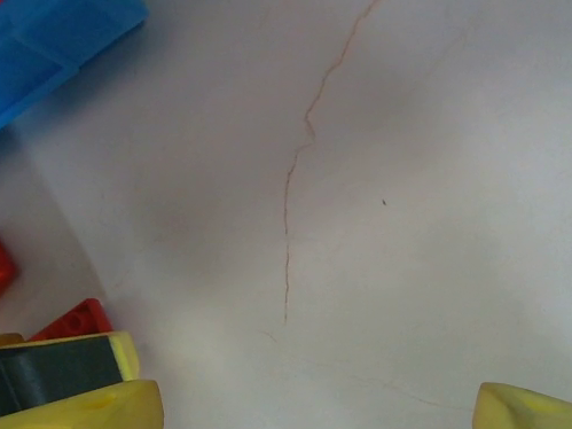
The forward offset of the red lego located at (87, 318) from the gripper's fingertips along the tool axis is 99mm.
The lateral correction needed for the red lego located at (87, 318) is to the left.
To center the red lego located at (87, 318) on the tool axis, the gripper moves 106mm left and 52mm down.
